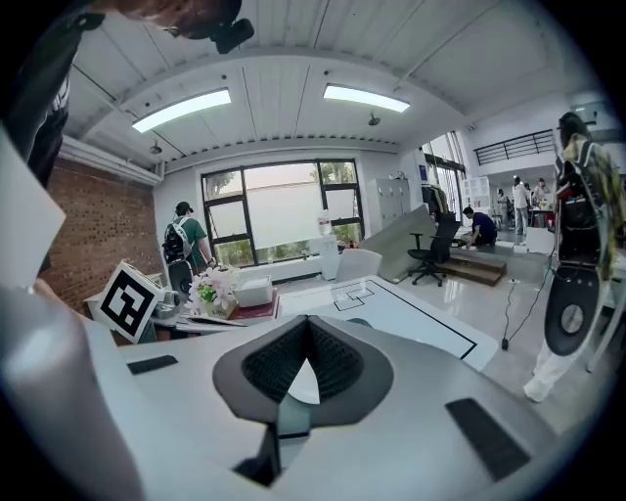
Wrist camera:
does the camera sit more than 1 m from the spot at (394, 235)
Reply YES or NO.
YES
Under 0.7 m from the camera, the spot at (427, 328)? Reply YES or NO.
YES
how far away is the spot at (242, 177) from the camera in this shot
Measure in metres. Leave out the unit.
2.90
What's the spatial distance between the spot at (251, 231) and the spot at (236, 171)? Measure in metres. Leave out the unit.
1.39
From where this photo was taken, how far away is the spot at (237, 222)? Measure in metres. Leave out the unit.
3.01
